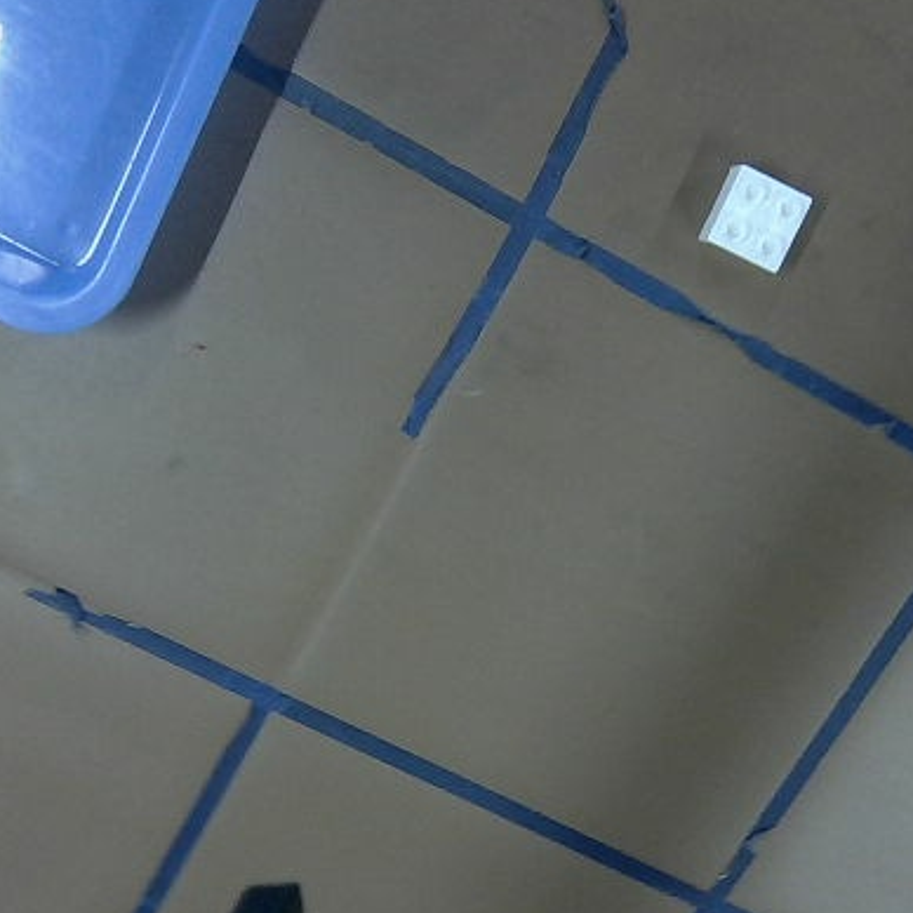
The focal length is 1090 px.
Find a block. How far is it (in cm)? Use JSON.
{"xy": [758, 215], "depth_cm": 43.4}
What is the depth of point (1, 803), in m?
0.504
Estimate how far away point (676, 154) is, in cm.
44.5
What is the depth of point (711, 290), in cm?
46.1
